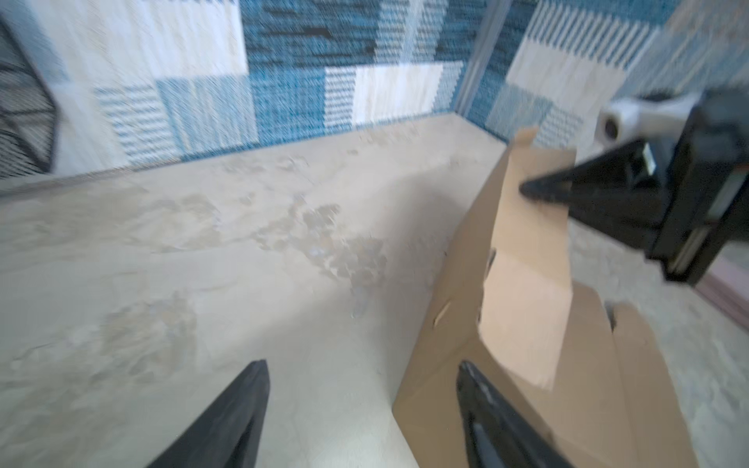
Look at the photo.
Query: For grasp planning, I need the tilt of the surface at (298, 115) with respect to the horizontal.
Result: 86 degrees
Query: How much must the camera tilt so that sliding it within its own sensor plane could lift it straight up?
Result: 45 degrees
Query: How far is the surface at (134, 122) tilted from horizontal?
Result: 86 degrees
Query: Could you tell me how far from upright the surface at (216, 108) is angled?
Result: 6 degrees
